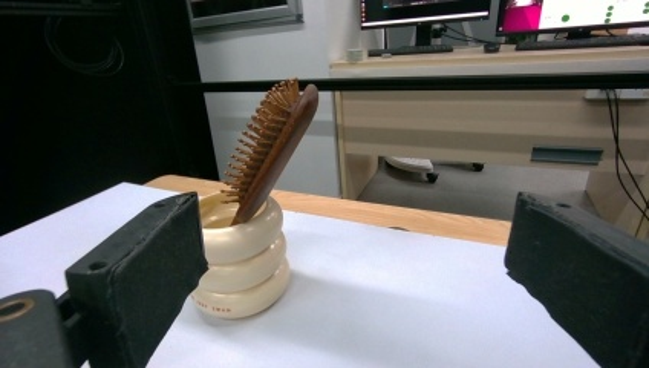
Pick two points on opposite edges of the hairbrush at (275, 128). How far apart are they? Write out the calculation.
Real size ≈ 10.8 cm
Opposite edges: (234, 202), (298, 88)
Size in the image = √((298 - 234)² + (202 - 88)²) = 131 px
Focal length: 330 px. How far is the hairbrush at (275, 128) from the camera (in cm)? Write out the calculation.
Depth = focal length · real size / size in the image = 330 · 10.8 / 131 = 27.2 cm
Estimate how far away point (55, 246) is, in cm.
46.7
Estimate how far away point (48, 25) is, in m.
1.212
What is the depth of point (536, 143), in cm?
126.2
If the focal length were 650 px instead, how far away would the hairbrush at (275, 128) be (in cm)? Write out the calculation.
Depth = focal length · real size / size in the image = 650 · 10.8 / 131 = 53.6 cm
